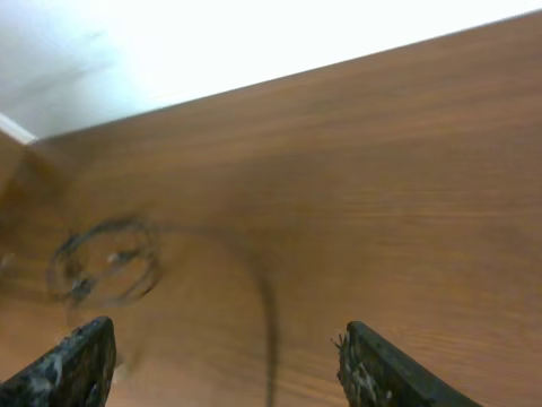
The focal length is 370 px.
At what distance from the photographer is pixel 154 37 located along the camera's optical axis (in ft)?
1.774

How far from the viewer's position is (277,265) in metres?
0.399

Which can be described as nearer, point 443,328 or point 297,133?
point 443,328

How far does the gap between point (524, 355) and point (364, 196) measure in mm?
183

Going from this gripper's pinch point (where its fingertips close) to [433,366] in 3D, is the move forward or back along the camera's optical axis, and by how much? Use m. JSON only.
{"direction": "forward", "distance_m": 0.199}

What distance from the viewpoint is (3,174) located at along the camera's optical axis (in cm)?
87.7

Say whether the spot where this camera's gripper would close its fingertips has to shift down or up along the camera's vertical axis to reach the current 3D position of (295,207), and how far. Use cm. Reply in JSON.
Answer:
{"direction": "up", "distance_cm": 3.0}

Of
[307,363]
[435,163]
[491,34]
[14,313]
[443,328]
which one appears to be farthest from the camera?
[14,313]

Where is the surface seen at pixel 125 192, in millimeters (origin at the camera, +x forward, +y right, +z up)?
(600, -247, 18)

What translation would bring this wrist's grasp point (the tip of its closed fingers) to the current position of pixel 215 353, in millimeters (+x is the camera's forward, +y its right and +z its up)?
(285, -48, -122)

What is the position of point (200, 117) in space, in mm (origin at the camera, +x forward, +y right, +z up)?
(605, -119, 145)

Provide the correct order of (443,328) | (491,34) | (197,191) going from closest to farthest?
(443,328) < (491,34) < (197,191)

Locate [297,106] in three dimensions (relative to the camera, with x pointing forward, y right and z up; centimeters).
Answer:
(50.7, 3.5, 13.2)

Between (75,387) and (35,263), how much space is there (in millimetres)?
686

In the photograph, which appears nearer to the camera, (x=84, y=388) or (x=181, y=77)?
(x=84, y=388)

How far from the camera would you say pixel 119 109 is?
721 mm

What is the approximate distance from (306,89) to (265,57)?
8.2 centimetres

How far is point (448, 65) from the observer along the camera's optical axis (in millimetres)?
428

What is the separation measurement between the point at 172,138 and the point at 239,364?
1.299 feet

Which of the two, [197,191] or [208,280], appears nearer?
[208,280]

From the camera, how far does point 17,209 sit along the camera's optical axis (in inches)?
30.42

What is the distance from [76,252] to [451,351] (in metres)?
0.546

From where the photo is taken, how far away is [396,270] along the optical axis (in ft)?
1.119

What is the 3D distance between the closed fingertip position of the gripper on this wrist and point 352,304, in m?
0.269

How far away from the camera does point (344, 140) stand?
17.36 inches

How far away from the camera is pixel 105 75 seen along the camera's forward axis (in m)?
0.634

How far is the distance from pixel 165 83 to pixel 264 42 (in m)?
0.209
